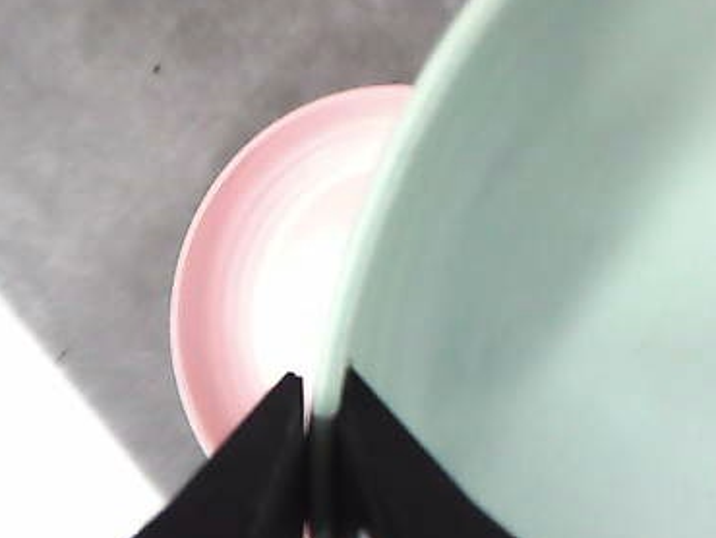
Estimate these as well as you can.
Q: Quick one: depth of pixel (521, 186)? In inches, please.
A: 5.4in
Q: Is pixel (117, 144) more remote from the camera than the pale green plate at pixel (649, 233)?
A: yes
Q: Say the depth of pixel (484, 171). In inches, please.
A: 5.1in
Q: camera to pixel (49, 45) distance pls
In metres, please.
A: 0.472m
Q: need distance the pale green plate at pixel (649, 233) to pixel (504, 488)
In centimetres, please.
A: 5.3cm
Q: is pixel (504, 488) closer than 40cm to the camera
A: yes
